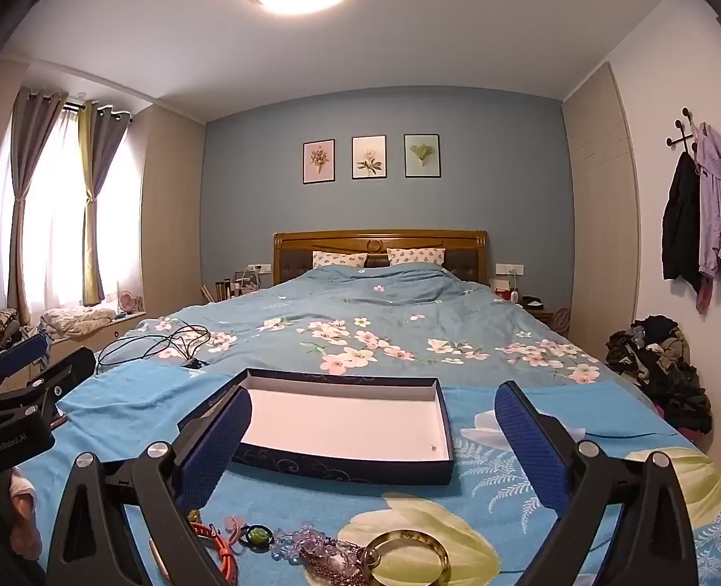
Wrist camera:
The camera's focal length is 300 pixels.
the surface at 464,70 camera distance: 186.4 cm
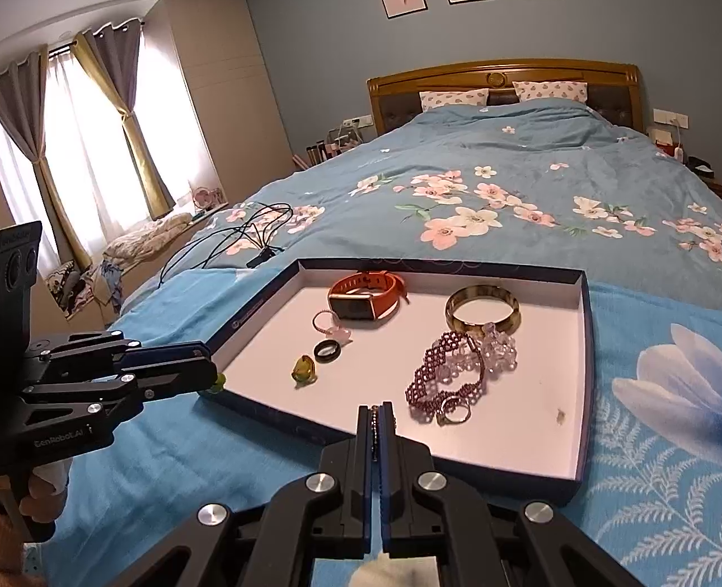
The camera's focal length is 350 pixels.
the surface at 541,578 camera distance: 4.1 cm
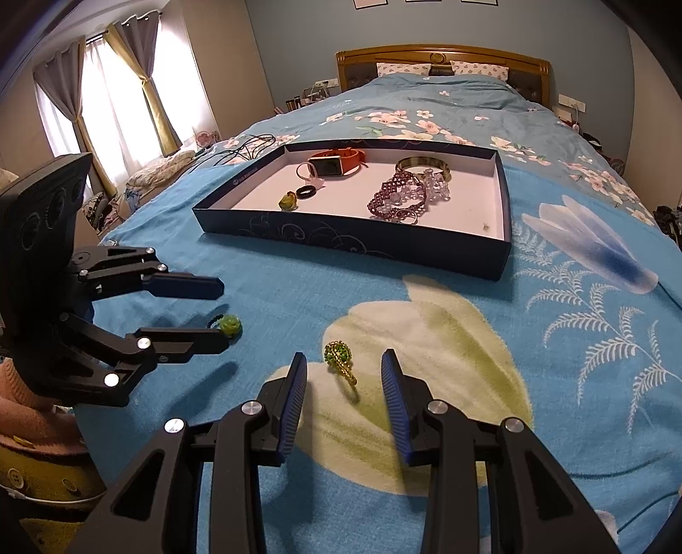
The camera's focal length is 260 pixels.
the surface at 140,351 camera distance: 9.8 cm
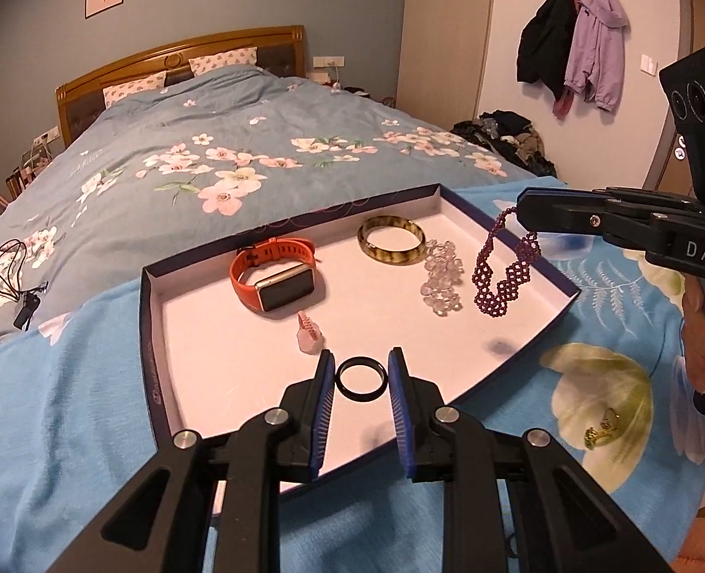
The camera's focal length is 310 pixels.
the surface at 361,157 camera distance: 63.8 cm
